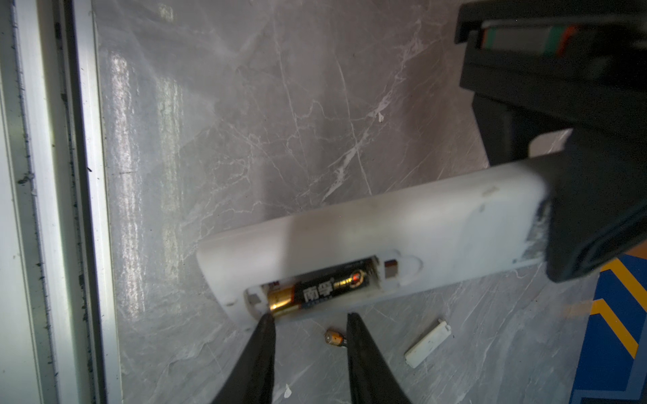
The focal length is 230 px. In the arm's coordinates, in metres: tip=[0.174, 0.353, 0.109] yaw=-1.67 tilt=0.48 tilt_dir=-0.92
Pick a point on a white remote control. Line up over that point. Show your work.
White remote control: pixel (402, 224)
Going straight down, the gripper lands at: (311, 322)
Error right in the image ~ 0.026 m
Error up in the image ~ 0.043 m
Image right, in the arm's axes = (cos(yaw), sin(yaw)) = (cos(-1.67), sin(-1.67)) = (-0.099, -0.995)
Image up, in the arm's axes = (-sin(yaw), cos(yaw)) = (0.995, -0.099)
Move = error right * image right + error up * image up = 0.026 * (-0.099, -0.995) + 0.043 * (0.995, -0.099) = (0.040, -0.030) m
Goal = tip + move = (0.174, 0.353) + (0.040, -0.030) = (0.214, 0.323) m
Distance to move = sqrt(0.040**2 + (-0.030)**2) = 0.050 m
Already lined up (within 0.02 m)? 0.050 >= 0.02, so no
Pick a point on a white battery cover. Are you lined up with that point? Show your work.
White battery cover: pixel (428, 344)
Going straight down, the gripper lands at: (311, 322)
Error right in the image ~ 0.174 m
Error up in the image ~ -0.130 m
Image right, in the arm's axes = (cos(yaw), sin(yaw)) = (cos(-1.67), sin(-1.67)) = (-0.099, -0.995)
Image up, in the arm's axes = (-sin(yaw), cos(yaw)) = (0.995, -0.099)
Move = error right * image right + error up * image up = 0.174 * (-0.099, -0.995) + (-0.130) * (0.995, -0.099) = (-0.147, -0.160) m
Goal = tip + move = (0.174, 0.353) + (-0.147, -0.160) = (0.027, 0.193) m
Distance to move = sqrt((-0.147)**2 + (-0.160)**2) = 0.217 m
Lined up (within 0.02 m)? 0.217 >= 0.02, so no
